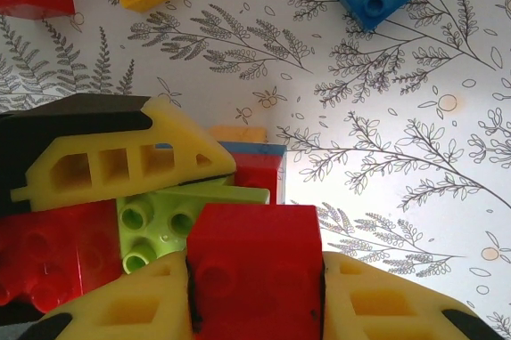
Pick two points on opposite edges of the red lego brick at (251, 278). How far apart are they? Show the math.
Physical span ≈ 3.0 cm
Edges: (192, 278), (322, 278)
Apparent span = 322 − 192 = 130 px
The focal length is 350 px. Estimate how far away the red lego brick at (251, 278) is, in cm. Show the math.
Depth = focal length × physical span ÷ apparent span = 350 × 3.0 ÷ 130 = 8.1 cm
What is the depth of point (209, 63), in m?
0.204
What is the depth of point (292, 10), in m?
0.189
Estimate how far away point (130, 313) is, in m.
0.072
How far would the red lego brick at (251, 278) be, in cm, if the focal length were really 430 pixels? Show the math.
Depth = focal length × physical span ÷ apparent span = 430 × 3.0 ÷ 130 = 9.9 cm
